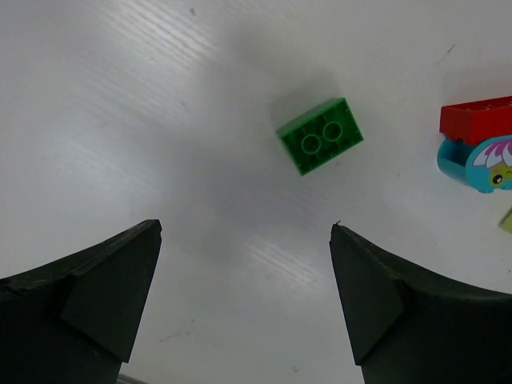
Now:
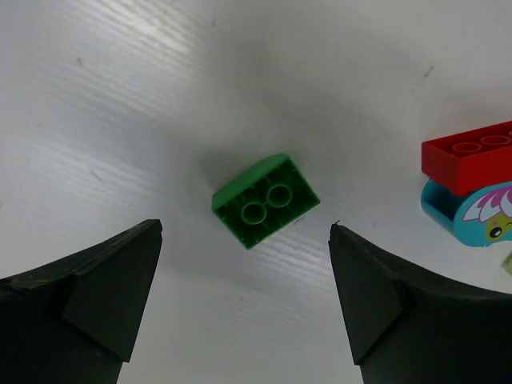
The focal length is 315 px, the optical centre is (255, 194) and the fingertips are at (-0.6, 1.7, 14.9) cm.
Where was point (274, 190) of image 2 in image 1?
[329, 126]
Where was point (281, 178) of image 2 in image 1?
[335, 116]
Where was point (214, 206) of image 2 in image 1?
[282, 134]
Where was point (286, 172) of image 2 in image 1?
[340, 112]
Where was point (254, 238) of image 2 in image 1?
[308, 165]
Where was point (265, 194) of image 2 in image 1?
[322, 129]
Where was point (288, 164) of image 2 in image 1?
[343, 104]
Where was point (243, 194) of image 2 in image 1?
[305, 126]
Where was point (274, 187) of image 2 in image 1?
[330, 123]
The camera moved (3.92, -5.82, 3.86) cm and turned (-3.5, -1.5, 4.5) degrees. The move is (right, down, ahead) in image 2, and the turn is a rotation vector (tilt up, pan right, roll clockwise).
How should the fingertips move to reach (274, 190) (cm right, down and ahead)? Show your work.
Match in image 1: (329, 126)
Lens distortion: small
Without the rotation = (329, 126) rotated by (3.5, 1.5, -4.5) degrees = (333, 99)
Disparity in y = 99 - 190 = -91 px
Pixels from centre = 99 - 194 = -95 px
Depth = (focal length * move down - pixels from centre * move ahead) / disparity = (315 * (-5.82) - (-95) * 3.86) / (-91) = (-1833.3 - (-366.7)) / (-91) = -1466.6 / (-91) = 16.1 cm
Right of the camera = (x - centre x) * depth / focal length = (274 - 255) * 16.1 / 315 = 1.0 cm
Down from the camera = (y - centre y) * depth / focal length = (190 - 194) * 16.1 / 315 = -0.2 cm
From the fingertips = (right, down, depth) - fingertips = (1.0, -0.2, 16.1) - (-0.6, 1.7, 14.9) = (1.6, -1.9, 1.2) cm
Would the fingertips close on that exact spot? no
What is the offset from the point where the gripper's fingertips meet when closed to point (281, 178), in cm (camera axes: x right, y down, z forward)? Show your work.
Match in image 1: (335, 116)
Lens distortion: small
Without the rotation = (335, 116) rotated by (3.5, 1.5, -4.5) degrees = (338, 88)
Disparity in y = 88 - 178 = -90 px
Pixels from centre = 88 - 194 = -106 px
Depth = (focal length * move down - pixels from centre * move ahead) / disparity = (315 * (-5.82) - (-106) * 3.86) / (-90) = (-1833.3 - (-409.16)) / (-90) = -1424.14 / (-90) = 15.8 cm
Right of the camera = (x - centre x) * depth / focal length = (281 - 255) * 15.8 / 315 = 1.3 cm
Down from the camera = (y - centre y) * depth / focal length = (178 - 194) * 15.8 / 315 = -0.8 cm
From the fingertips = (right, down, depth) - fingertips = (1.3, -0.8, 15.8) - (-0.6, 1.7, 14.9) = (1.9, -2.5, 0.9) cm
Would the fingertips close on that exact spot? no
